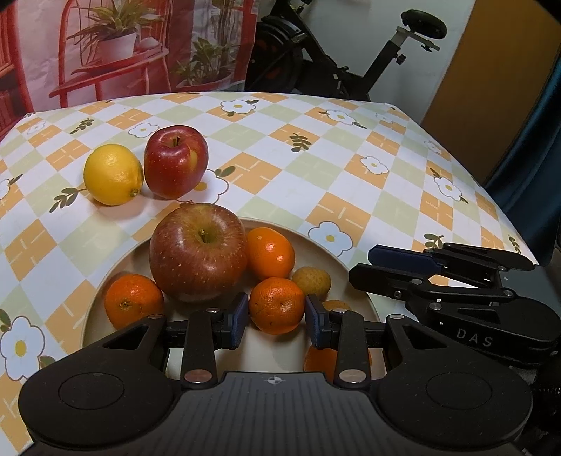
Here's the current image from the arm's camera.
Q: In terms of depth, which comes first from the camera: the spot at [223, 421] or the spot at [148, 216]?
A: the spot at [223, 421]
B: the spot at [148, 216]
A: A: the spot at [223, 421]
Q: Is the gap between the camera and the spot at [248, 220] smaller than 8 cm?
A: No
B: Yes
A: A: No
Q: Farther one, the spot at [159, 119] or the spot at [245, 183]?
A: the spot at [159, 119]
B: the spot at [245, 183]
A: A: the spot at [159, 119]
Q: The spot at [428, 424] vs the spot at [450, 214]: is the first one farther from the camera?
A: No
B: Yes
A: A: No
